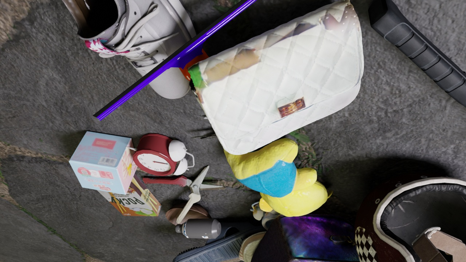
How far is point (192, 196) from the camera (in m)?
0.735
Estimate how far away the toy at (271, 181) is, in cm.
61.6
